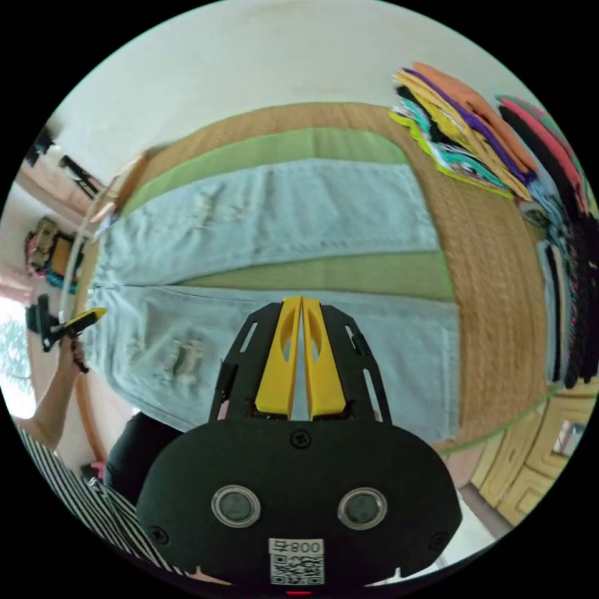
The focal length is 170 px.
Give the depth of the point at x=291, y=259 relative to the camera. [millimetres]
298 mm.
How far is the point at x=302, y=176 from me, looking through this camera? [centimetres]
33.7 cm.
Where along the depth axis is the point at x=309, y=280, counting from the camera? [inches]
11.2 in.
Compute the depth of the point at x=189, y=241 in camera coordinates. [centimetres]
35.0 cm.
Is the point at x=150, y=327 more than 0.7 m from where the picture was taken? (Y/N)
N.
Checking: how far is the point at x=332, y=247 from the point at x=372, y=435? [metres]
0.286 m.
